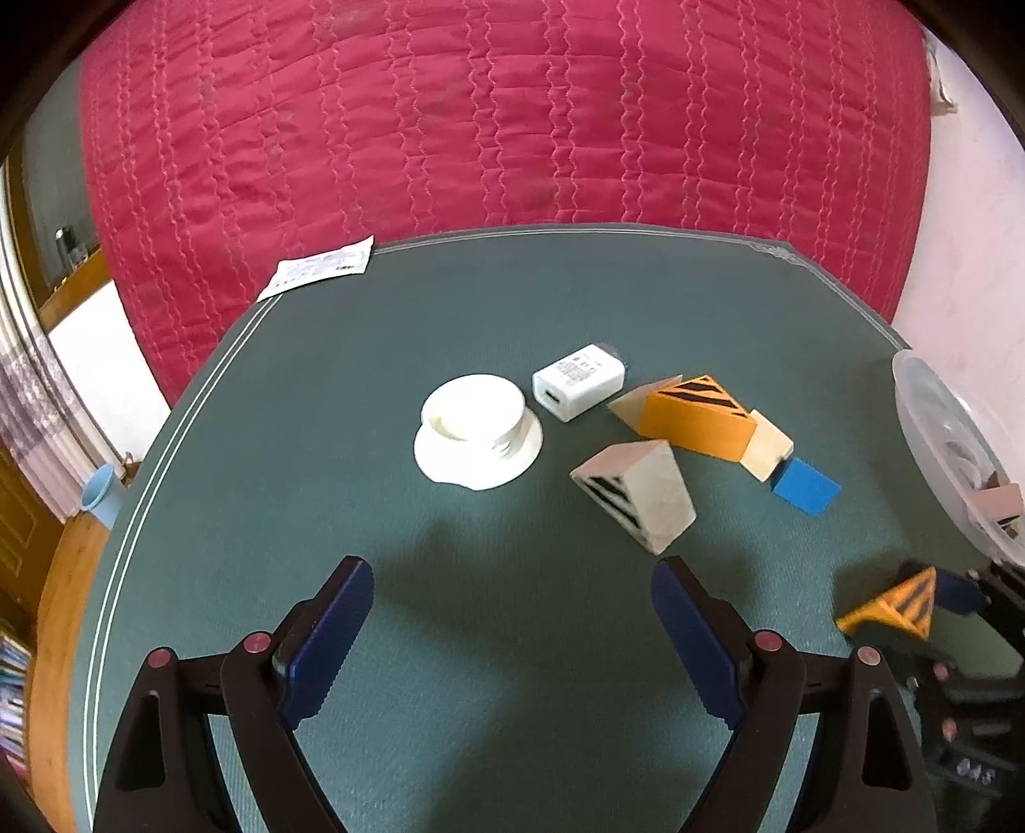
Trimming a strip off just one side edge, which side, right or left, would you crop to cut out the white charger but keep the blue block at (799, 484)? Left
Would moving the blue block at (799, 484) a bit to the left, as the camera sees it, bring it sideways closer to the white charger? Yes
